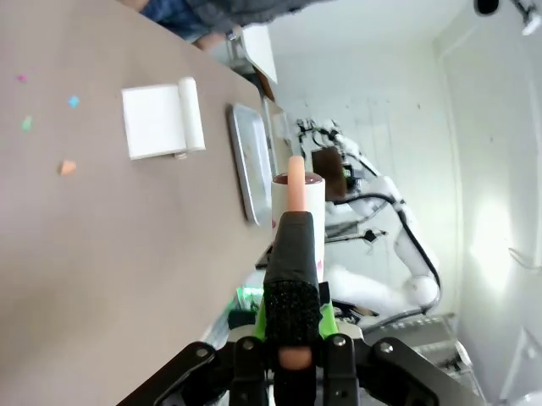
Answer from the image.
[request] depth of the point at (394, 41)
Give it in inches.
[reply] 126.7in
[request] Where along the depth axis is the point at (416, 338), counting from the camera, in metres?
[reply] 3.426m
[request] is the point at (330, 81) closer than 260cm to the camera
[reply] no
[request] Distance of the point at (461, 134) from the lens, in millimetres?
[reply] 3057mm
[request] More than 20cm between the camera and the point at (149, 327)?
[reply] yes
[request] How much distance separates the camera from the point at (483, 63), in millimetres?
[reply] 2161mm
